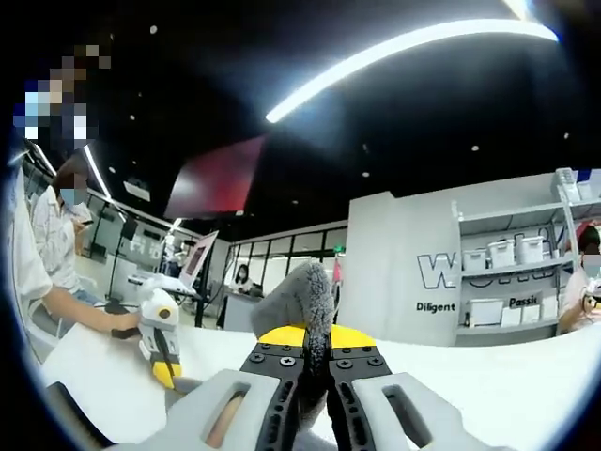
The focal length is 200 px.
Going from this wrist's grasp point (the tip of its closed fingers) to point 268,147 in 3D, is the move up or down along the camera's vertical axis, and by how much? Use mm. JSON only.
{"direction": "up", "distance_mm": 412}

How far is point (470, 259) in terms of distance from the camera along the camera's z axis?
62.68 inches

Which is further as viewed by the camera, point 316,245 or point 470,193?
point 316,245

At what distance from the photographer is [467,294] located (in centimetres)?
181.5

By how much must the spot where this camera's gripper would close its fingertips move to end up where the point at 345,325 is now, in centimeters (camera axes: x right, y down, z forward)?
(43.9, 123.3, 245.5)

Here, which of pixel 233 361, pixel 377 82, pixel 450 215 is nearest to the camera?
pixel 233 361

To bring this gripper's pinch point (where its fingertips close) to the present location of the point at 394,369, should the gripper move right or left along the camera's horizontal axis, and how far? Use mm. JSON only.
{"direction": "right", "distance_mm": 228}

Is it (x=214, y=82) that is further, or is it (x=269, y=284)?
(x=269, y=284)

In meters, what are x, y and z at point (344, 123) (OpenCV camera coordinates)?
(0.355, -1.276, 2.010)

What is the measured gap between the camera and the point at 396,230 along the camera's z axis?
2743 mm

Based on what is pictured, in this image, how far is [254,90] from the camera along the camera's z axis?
5.569 ft

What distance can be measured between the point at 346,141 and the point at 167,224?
19.848 ft

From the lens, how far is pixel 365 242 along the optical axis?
9.477 ft

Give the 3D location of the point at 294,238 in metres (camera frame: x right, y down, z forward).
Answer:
(-0.487, 0.094, 5.129)

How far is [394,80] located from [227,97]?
6.016 ft

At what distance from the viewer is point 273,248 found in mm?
5554

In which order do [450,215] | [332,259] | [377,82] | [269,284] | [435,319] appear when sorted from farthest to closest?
[269,284]
[332,259]
[450,215]
[435,319]
[377,82]

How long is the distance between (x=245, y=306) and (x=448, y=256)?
2774mm

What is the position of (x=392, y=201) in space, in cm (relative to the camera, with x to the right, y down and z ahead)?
(122.6, -51.4, 289.4)

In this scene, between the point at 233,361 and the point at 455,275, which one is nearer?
the point at 233,361

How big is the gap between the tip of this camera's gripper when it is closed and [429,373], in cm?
52.5

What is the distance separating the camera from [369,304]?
8.275 feet

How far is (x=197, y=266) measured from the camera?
653mm

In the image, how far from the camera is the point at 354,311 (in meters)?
2.60

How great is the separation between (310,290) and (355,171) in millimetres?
2889

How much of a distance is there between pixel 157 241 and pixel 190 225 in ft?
4.23

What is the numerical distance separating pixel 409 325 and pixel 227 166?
8.613 ft
